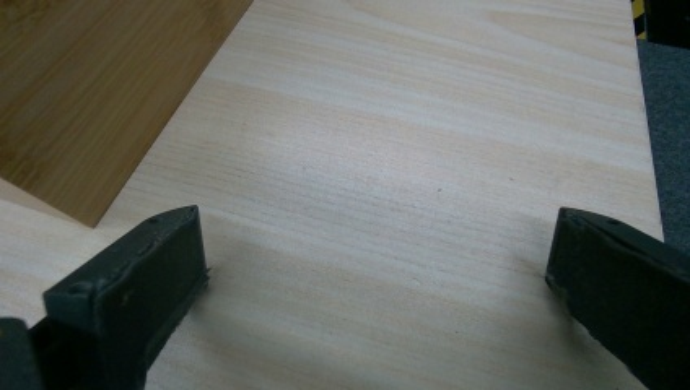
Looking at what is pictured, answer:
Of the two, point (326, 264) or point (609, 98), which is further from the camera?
point (609, 98)

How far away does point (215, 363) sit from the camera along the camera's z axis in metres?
0.088

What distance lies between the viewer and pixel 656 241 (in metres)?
0.066

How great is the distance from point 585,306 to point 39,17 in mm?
133

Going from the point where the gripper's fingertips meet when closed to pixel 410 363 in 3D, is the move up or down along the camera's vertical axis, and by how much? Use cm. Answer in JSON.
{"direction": "down", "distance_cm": 3.6}

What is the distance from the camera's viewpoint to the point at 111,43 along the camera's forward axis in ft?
0.309

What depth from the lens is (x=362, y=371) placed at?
87mm

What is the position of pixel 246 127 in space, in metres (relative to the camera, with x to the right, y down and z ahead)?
(-0.033, -0.023, 0.121)

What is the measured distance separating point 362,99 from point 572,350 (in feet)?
0.319

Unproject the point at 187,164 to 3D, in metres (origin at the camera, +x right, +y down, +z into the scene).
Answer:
(-0.051, -0.010, 0.114)

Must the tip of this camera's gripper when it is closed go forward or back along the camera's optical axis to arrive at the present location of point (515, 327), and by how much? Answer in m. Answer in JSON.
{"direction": "back", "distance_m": 0.020}

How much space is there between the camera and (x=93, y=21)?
8.8 centimetres

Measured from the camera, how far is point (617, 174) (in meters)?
0.113

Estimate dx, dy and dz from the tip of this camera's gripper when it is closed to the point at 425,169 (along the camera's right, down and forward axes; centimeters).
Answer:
(1.7, -1.5, 0.1)

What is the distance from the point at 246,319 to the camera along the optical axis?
93 mm

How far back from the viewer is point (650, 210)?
0.107 metres

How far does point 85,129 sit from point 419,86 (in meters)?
0.105

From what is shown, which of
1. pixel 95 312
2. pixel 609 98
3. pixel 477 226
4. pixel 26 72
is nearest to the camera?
pixel 95 312

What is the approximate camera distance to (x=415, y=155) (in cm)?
11.6

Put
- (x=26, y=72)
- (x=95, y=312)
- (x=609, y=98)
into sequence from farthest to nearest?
1. (x=609, y=98)
2. (x=26, y=72)
3. (x=95, y=312)

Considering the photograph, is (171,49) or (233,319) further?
(171,49)

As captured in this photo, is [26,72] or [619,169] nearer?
[26,72]

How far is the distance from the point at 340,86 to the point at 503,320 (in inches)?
3.64

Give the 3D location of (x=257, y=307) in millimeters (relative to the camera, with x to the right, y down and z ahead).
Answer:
(-23, 30, 94)

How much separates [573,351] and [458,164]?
0.060 metres

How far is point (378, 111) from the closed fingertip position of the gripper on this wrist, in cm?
3.8

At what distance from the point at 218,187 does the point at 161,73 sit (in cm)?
4.2
